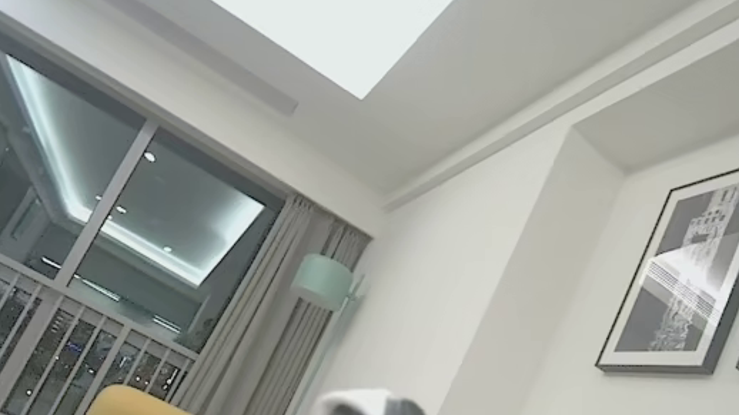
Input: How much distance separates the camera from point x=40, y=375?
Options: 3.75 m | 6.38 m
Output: 3.75 m
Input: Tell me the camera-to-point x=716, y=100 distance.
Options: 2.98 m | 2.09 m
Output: 2.09 m
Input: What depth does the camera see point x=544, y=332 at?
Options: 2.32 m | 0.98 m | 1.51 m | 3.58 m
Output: 2.32 m
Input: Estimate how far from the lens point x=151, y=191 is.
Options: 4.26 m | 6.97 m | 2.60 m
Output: 4.26 m
